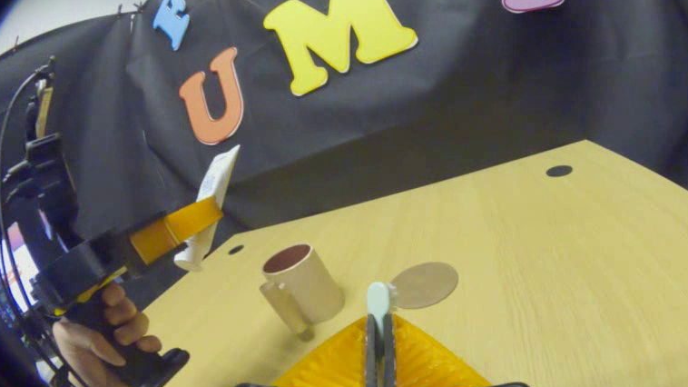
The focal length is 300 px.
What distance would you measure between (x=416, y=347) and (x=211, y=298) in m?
0.562

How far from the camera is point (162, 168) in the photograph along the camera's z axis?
109.1 centimetres

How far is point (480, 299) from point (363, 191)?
1.623ft

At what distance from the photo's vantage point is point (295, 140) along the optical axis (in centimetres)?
74.2

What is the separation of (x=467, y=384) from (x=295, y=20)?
0.837 m

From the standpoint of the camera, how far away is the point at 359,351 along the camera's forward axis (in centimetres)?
10.8

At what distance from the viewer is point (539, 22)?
0.388 meters

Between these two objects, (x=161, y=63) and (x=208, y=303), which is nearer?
(x=208, y=303)

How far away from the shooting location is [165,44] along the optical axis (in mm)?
904

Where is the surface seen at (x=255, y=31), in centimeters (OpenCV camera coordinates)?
(-28.1, -53.2, 70.7)

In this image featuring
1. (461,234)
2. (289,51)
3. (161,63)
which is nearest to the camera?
(461,234)

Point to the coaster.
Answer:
(425,285)

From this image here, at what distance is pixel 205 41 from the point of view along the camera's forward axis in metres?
0.804

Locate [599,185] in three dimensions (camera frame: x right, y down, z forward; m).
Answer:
(0.393, -0.012, 0.324)

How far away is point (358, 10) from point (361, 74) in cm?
18.9

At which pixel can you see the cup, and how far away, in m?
(303, 282), 0.312 m

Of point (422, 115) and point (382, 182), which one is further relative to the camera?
point (382, 182)

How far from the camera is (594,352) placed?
12.5cm

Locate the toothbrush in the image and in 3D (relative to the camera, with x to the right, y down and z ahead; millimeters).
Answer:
(379, 301), at (17, 65, 144)

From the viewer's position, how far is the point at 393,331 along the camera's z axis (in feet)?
0.403
